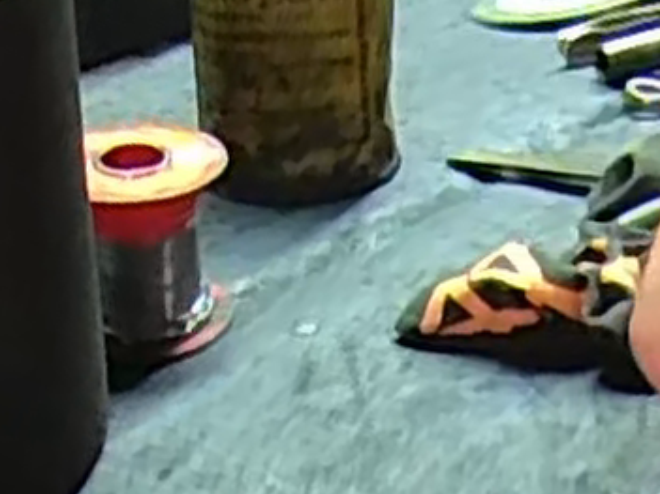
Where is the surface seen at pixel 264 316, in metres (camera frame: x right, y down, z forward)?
(-0.020, 0.021, 0.419)

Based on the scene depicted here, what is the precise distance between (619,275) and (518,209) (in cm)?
11.2

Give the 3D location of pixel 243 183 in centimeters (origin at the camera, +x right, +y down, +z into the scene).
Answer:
(-3.1, -2.3, 50.1)

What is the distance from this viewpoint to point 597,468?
1.138ft

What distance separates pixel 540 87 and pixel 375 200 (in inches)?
5.82

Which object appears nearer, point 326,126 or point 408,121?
point 326,126

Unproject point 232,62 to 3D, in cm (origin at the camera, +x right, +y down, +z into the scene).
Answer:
(-3.4, -6.5, 48.3)

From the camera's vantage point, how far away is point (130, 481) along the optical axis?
34.5 cm

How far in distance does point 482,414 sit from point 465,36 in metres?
0.374

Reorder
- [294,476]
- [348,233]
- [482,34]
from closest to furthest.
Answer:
[294,476], [348,233], [482,34]

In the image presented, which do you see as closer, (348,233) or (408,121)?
(348,233)

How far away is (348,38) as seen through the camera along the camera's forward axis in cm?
48.4

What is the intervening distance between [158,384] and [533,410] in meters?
0.103

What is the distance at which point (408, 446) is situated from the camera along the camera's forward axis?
1.176 ft

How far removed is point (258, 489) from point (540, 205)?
19.4cm

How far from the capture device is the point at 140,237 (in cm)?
38.6

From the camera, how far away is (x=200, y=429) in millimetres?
364

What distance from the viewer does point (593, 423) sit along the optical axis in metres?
0.363

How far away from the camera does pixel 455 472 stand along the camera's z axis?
34.9 centimetres

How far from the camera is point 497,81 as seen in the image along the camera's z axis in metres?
0.627

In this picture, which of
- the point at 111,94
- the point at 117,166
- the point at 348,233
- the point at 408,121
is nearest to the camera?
the point at 117,166

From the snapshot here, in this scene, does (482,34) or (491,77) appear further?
(482,34)
